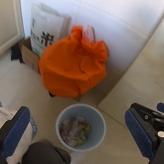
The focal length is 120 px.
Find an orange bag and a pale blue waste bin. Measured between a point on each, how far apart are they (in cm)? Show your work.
Orange bag: pixel (72, 71), depth ≈ 60.1 cm
Pale blue waste bin: pixel (101, 125), depth ≈ 57.4 cm
Offset in the image plane ≈ 31.7 cm
Depth offset = 60.1 - 57.4 = 2.7 cm
Total distance = √(offset in the image plane² + depth offset²) = √(31.7² + 2.7²) = 31.8 cm
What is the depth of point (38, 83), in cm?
91.9
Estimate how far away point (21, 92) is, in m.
0.846
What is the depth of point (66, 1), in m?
0.563
